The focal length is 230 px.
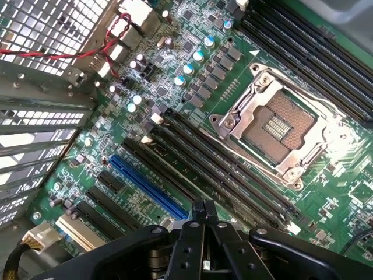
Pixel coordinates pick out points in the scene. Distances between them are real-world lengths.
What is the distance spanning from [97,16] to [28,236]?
0.206m

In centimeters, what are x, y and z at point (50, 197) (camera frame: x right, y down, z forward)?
(-14.0, 5.7, 23.5)

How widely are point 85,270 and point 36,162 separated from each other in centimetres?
15.9

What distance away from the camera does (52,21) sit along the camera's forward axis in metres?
0.139

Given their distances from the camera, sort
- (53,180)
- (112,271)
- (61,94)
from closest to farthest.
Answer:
1. (112,271)
2. (61,94)
3. (53,180)

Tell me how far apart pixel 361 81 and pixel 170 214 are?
19.9cm

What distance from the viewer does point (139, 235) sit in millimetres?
99

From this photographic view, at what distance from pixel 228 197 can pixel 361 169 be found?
0.375 ft

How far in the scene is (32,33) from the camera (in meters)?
0.132

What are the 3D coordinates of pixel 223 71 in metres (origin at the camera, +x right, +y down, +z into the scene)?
(0.032, -0.061, 0.194)

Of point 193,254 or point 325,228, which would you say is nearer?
point 193,254

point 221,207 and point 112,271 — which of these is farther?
point 221,207

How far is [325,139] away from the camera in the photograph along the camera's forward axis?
0.190 metres

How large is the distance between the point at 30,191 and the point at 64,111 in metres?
0.101

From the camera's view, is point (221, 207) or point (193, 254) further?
point (221, 207)

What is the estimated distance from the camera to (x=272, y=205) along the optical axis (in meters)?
0.201

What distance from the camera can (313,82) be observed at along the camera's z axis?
7.31 inches

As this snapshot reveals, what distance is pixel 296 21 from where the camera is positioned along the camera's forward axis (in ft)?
0.610

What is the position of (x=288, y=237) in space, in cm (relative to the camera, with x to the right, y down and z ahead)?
(4.4, 4.1, 9.8)

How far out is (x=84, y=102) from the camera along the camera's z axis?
20.5 centimetres

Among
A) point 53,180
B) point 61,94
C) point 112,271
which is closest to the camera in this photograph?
point 112,271

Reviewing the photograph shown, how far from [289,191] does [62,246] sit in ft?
0.767

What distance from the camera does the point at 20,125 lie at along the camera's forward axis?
5.84 inches
